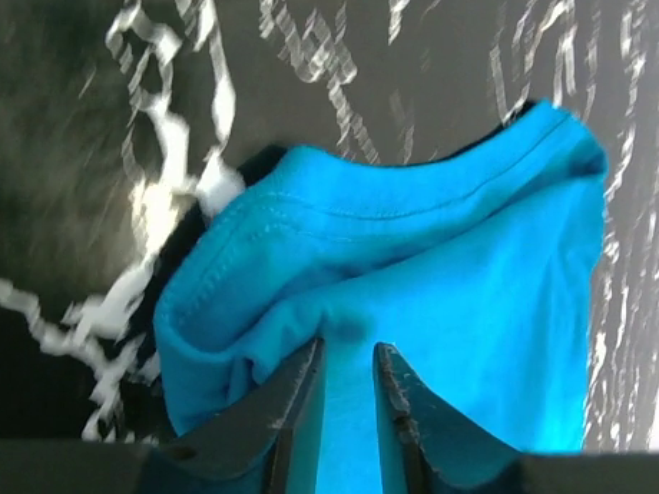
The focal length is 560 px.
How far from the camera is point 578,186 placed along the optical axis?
0.816ft

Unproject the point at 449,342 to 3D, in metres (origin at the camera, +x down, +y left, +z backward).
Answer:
(0.033, -0.041, -0.189)

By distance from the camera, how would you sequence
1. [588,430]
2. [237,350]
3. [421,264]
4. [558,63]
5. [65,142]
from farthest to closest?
[588,430] → [558,63] → [421,264] → [237,350] → [65,142]

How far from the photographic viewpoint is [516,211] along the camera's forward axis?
21.8cm

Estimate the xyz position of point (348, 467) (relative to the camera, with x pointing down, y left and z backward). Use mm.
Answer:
(65, -6, -160)

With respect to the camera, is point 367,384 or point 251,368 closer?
point 251,368

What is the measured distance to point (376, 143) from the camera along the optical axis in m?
0.168

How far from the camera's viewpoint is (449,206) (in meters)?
0.193

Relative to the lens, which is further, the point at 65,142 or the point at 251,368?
the point at 251,368

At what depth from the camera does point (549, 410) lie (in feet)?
0.819

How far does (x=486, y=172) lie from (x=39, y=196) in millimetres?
157

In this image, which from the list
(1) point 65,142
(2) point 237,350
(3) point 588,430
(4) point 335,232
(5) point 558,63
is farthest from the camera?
(3) point 588,430

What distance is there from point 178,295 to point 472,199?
0.394 feet

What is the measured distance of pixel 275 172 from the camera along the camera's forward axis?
13.8 centimetres

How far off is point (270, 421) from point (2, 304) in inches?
2.04

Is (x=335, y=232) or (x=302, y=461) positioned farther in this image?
(x=335, y=232)

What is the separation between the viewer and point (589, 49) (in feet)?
0.928

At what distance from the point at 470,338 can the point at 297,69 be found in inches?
4.42

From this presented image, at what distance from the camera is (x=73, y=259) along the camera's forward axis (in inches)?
4.20

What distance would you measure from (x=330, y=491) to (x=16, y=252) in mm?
105

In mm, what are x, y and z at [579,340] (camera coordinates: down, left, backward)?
(45, -121, -262)

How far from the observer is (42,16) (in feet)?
0.319

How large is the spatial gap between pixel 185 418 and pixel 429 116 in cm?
12.1
